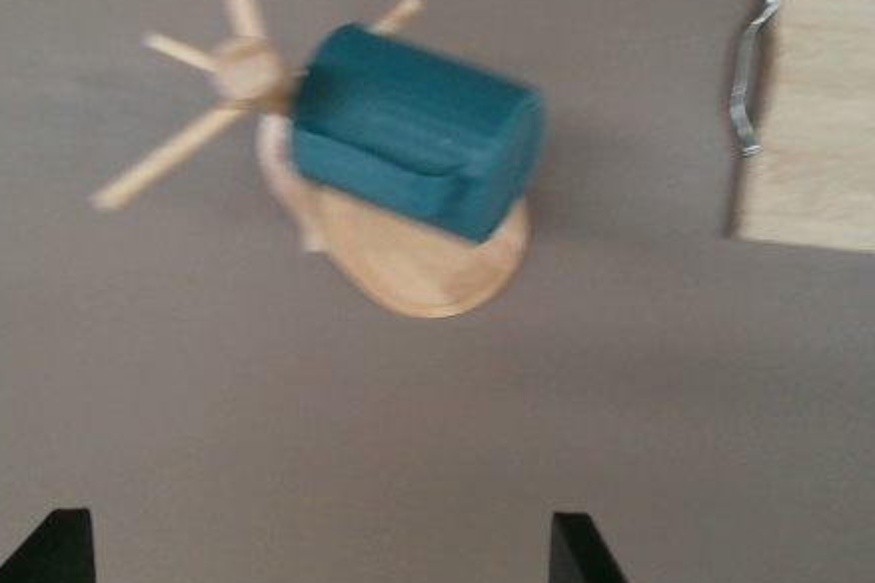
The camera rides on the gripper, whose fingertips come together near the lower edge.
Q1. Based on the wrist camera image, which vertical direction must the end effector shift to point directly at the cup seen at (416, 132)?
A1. up

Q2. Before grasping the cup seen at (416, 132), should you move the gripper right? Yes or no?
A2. yes

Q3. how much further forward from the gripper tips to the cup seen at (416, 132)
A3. about 17.0 centimetres

